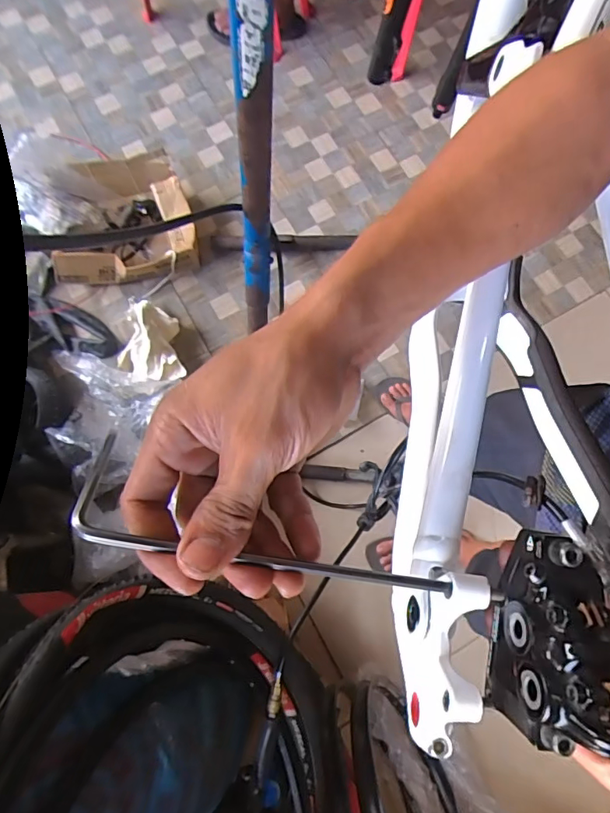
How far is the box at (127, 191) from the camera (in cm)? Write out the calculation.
Opposite edges: (51, 255), (199, 255)
Real size ≈ 41.8 cm
Size in the image = 199 - 51 = 148 px
Focal length ≈ 480 px
Distance = focal length * real size / size in the image = 480 * 41.8 / 148 = 135.6 cm
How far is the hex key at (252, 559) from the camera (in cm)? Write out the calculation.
Opposite edges: (105, 440), (452, 596)
Real size ≈ 17.7 cm
Size in the image = sqrt((452 - 105)^2 + (596 - 440)^2) = 380 px
Distance = focal length * real size / size in the image = 480 * 17.7 / 380 = 22.4 cm
